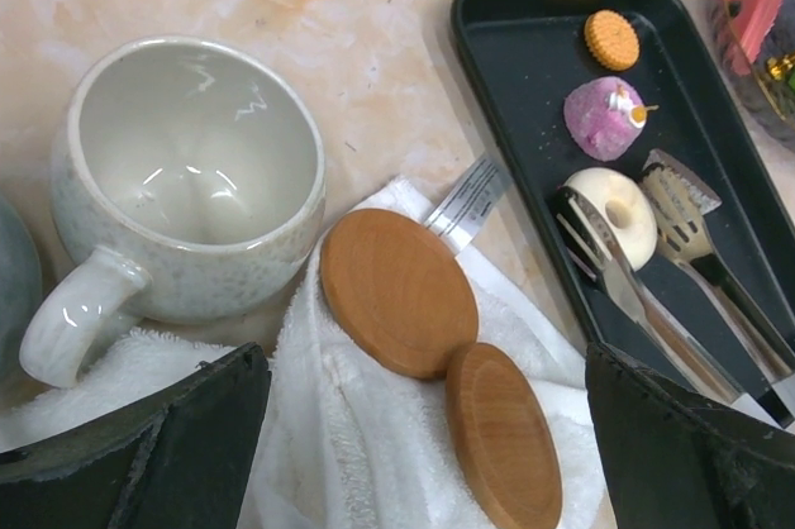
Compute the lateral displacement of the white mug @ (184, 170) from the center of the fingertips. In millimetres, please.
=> 109 millimetres to the left.
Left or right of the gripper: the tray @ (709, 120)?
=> Right.
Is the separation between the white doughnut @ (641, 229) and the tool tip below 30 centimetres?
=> Yes.
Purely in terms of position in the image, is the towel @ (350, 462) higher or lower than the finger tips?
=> Lower.
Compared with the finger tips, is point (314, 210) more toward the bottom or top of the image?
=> Top.
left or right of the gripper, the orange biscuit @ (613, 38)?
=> Right.
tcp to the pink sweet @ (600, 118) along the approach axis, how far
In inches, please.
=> 9.2 inches.
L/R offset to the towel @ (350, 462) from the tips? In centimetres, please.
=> 2.4 centimetres to the left.
